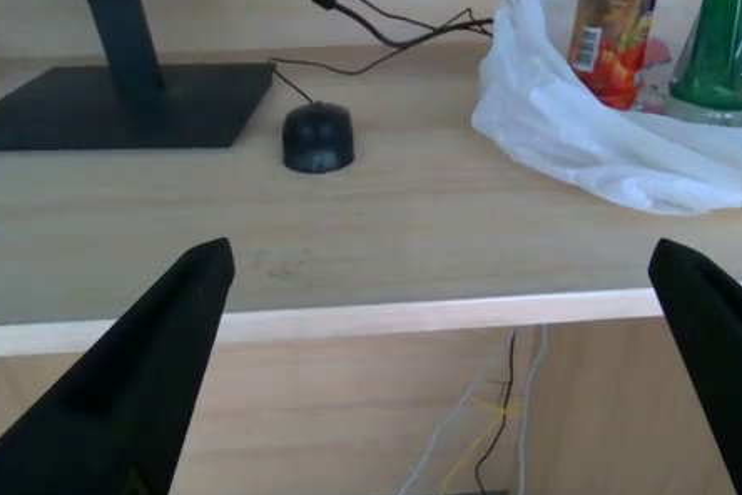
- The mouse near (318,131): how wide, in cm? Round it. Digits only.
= 5
